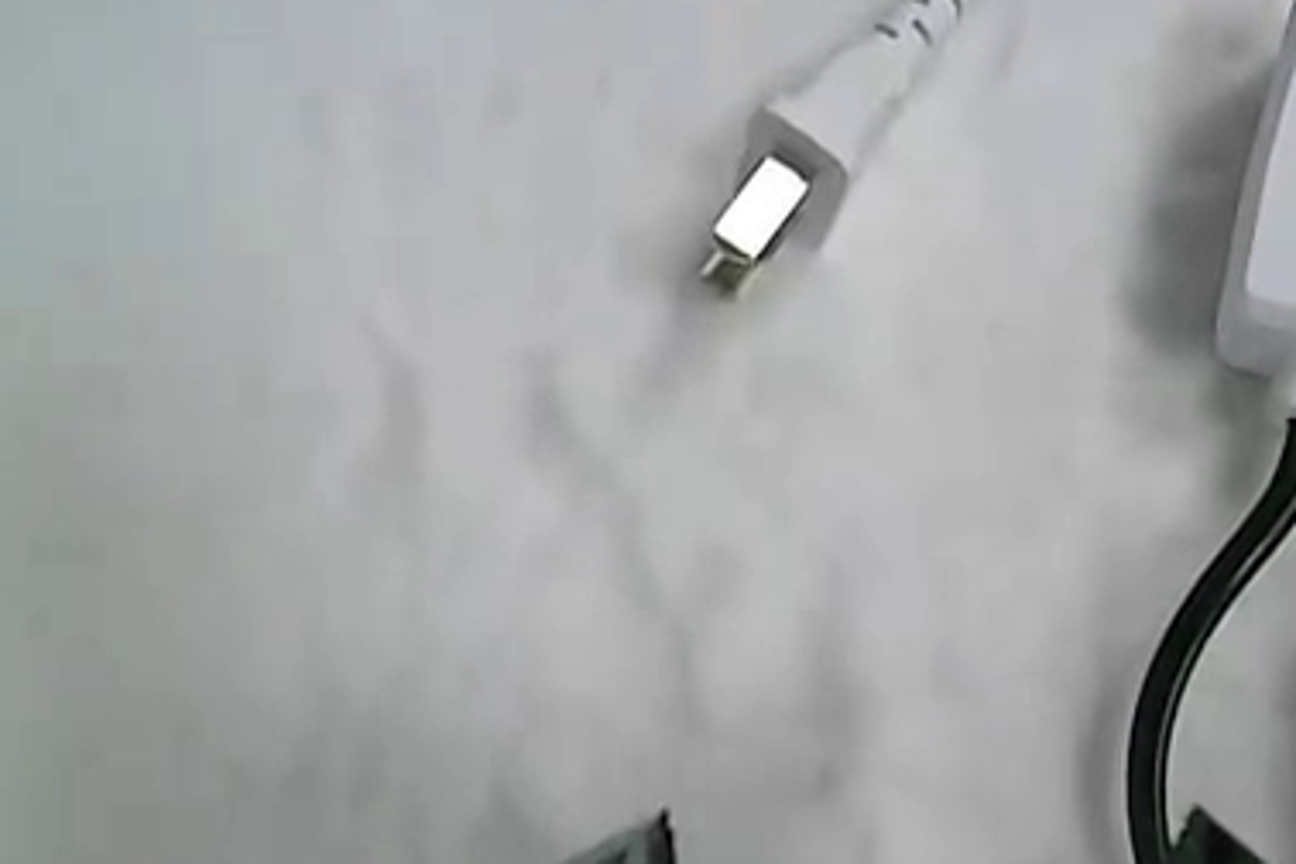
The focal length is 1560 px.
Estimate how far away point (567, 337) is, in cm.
18.1
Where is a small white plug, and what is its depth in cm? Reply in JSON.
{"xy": [814, 135], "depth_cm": 16.4}
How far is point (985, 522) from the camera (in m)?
0.17
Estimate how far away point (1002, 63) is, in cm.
18.1
